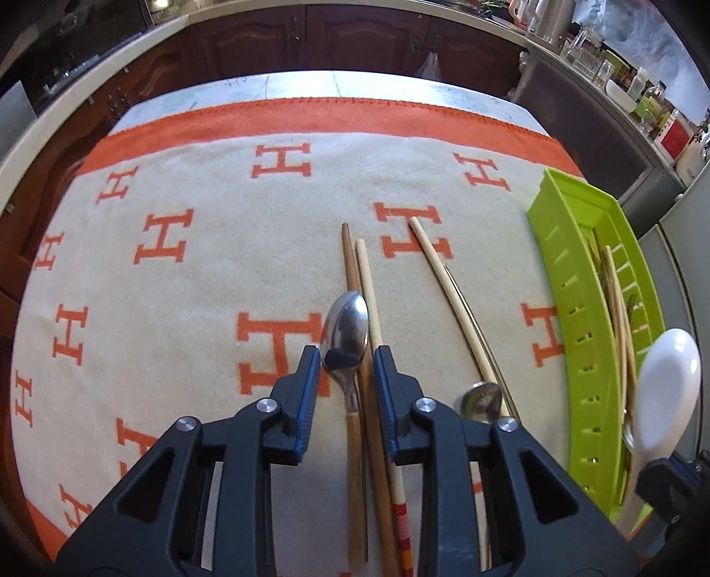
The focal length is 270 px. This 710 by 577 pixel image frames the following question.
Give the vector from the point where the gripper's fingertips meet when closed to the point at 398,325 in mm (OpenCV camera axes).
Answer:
(27, -10, 13)

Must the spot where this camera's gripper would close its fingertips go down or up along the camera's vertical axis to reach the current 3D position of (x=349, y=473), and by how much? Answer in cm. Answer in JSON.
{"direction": "down", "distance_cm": 5.8}

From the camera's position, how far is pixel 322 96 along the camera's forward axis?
0.25 m

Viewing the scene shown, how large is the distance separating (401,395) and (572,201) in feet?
0.76

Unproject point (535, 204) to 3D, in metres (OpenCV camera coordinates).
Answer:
(0.151, -0.060, 0.177)

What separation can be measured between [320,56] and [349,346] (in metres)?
0.85

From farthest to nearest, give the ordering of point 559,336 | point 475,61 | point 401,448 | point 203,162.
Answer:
1. point 475,61
2. point 203,162
3. point 559,336
4. point 401,448

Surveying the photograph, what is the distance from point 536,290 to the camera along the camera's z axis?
15.9cm

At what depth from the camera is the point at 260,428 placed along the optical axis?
6.8cm

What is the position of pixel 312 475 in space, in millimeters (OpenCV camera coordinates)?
(-17, 94, 105)

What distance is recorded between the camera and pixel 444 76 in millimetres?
675

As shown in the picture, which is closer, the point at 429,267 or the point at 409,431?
the point at 409,431

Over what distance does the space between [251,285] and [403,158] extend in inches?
6.08

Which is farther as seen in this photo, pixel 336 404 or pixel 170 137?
pixel 170 137

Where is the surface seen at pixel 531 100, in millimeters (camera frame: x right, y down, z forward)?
(601, -585, 595)

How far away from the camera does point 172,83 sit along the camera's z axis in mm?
466

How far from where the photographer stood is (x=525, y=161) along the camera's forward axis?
23.1 cm

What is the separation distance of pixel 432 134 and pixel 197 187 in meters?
0.21

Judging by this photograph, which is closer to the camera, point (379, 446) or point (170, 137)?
point (379, 446)

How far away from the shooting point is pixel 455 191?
0.19 metres

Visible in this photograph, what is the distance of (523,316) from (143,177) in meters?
0.33

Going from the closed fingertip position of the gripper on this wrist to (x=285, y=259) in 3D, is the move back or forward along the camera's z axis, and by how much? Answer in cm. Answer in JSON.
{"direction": "forward", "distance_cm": 2.6}

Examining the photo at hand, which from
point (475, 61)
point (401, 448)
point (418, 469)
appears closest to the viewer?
point (401, 448)

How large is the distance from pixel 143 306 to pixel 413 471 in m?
0.18

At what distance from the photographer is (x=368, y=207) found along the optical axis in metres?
0.18

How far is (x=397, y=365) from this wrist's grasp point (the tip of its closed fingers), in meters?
0.03

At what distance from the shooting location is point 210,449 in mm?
62
